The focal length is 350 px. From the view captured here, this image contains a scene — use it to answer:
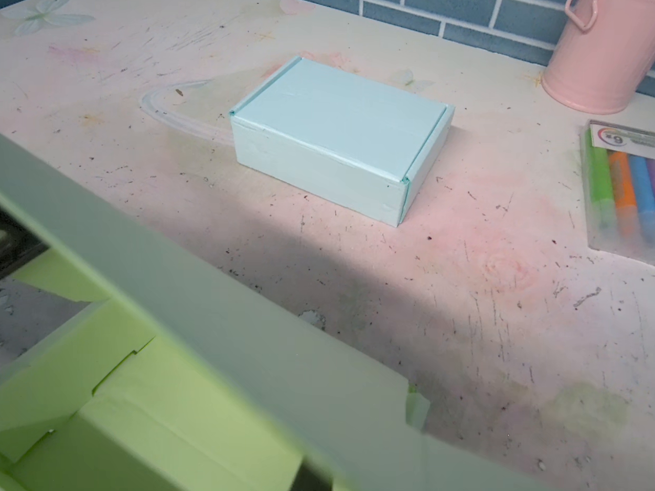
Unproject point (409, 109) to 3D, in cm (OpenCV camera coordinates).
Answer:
(6.9, -10.5, 28.9)

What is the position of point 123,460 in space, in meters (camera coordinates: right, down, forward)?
(-0.099, 0.099, 0.182)

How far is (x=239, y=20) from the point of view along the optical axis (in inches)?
19.16

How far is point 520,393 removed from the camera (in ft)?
0.648

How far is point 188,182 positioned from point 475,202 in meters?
0.238

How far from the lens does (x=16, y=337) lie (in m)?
0.226

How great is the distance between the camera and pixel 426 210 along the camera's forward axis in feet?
0.921

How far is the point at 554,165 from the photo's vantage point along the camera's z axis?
0.311 m

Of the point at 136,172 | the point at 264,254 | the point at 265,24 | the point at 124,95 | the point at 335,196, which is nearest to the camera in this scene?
the point at 264,254

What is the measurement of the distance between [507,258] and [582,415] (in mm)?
103

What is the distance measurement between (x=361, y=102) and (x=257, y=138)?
90 millimetres

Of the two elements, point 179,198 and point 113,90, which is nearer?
point 179,198

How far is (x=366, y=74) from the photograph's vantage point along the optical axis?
404 millimetres

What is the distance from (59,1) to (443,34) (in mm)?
533

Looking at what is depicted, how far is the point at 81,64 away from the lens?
419mm

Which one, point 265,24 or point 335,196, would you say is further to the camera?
point 265,24

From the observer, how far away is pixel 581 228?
0.878 ft

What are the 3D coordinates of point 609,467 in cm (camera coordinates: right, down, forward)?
(14.8, 10.9, 17.4)

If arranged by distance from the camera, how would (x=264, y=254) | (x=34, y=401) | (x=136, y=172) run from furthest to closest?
(x=136, y=172)
(x=264, y=254)
(x=34, y=401)

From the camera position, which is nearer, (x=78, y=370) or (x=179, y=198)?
(x=78, y=370)

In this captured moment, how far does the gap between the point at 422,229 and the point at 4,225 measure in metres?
0.231

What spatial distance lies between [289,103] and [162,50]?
0.808ft

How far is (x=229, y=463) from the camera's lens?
0.181 meters
